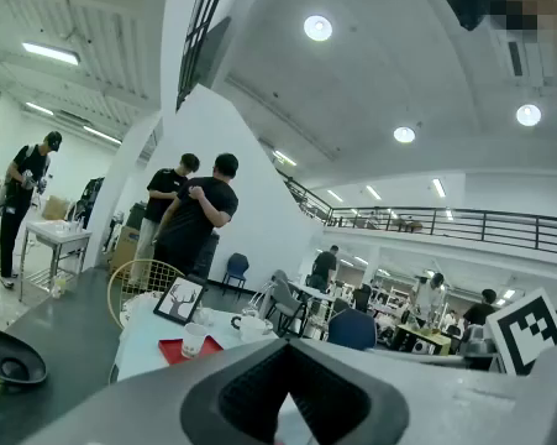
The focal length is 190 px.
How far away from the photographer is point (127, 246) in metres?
1.978

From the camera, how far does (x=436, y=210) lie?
12.485ft

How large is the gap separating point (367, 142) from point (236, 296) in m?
5.477

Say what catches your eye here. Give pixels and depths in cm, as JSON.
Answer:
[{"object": "cup", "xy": [190, 341], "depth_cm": 43.3}]

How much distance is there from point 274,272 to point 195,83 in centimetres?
435.0

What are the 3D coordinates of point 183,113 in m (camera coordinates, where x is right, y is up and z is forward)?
(-1.741, 2.052, 3.059)

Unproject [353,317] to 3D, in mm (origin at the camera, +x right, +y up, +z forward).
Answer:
(664, -820, 1430)

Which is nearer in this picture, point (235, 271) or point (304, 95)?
point (235, 271)

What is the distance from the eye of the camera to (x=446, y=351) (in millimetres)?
1494

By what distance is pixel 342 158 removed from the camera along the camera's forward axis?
6.079 m

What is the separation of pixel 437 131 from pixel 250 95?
518.0 cm

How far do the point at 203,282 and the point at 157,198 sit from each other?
1.626 m

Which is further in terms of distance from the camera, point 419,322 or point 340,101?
point 340,101

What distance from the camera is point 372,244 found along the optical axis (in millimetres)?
4574

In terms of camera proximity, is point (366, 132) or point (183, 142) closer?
point (183, 142)

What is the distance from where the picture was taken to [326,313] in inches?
93.21

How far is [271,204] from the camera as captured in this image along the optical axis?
13.096ft

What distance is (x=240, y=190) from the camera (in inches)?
142.39
